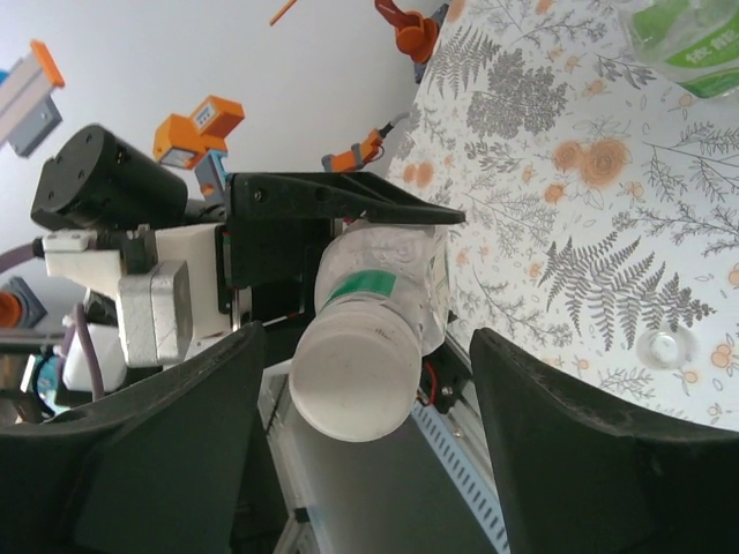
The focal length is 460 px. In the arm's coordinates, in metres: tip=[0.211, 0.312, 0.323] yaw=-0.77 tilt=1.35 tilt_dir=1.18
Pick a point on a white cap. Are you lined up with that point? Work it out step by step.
White cap: at (353, 372)
Going straight down, the gripper lands at: (366, 333)
Gap right in the picture ≈ 0.008 m, after correcting for the viewing angle (in raw pixels, the point is left of the landing spot)
Gap up in the picture ≈ -0.014 m
Picture right, in the arm's axes = (cos(yaw), sin(yaw)) = (cos(-0.77), sin(-0.77)) = (0.718, -0.696)
Picture up, in the arm's axes = (-sin(yaw), cos(yaw)) = (0.696, 0.718)
Move = gap right × picture right + gap up × picture up = 0.008 × (0.718, -0.696) + (-0.014) × (0.696, 0.718) = (-0.004, -0.016) m
Target = tip + move = (0.211, 0.312) + (-0.004, -0.016) = (0.207, 0.296) m
Distance to move = √((-0.004)² + (-0.016)²) = 0.016 m
Lined up (within 0.02 m)? 0.016 < 0.02, so yes
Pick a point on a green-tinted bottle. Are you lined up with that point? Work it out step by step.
Green-tinted bottle: at (693, 46)
Going straight down, the gripper lands at: (366, 333)
Gap right in the picture ≈ 0.032 m
Gap up in the picture ≈ 0.187 m
Picture right, in the arm's axes = (cos(yaw), sin(yaw)) = (cos(-0.77), sin(-0.77)) = (0.718, -0.696)
Picture up, in the arm's axes = (-sin(yaw), cos(yaw)) = (0.696, 0.718)
Move = gap right × picture right + gap up × picture up = 0.032 × (0.718, -0.696) + 0.187 × (0.696, 0.718) = (0.153, 0.112) m
Target = tip + move = (0.211, 0.312) + (0.153, 0.112) = (0.364, 0.424) m
Distance to move = √(0.153² + 0.112²) = 0.190 m
Lined up (within 0.02 m)? 0.190 ≥ 0.02, so no
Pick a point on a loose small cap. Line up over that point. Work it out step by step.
Loose small cap: at (664, 344)
Going straight down, the gripper lands at: (366, 333)
Gap right in the picture ≈ -0.061 m, after correcting for the viewing angle (in raw pixels, the point is right of the landing spot)
Gap up in the picture ≈ 0.020 m, after correcting for the viewing angle (in raw pixels, the point is below the landing spot)
Picture right, in the arm's axes = (cos(yaw), sin(yaw)) = (cos(-0.77), sin(-0.77)) = (0.718, -0.696)
Picture up, in the arm's axes = (-sin(yaw), cos(yaw)) = (0.696, 0.718)
Move = gap right × picture right + gap up × picture up = -0.061 × (0.718, -0.696) + 0.020 × (0.696, 0.718) = (-0.030, 0.057) m
Target = tip + move = (0.211, 0.312) + (-0.030, 0.057) = (0.181, 0.369) m
Distance to move = √((-0.030)² + 0.057²) = 0.064 m
Lined up to begin with (within 0.02 m)? 0.064 ≥ 0.02, so no
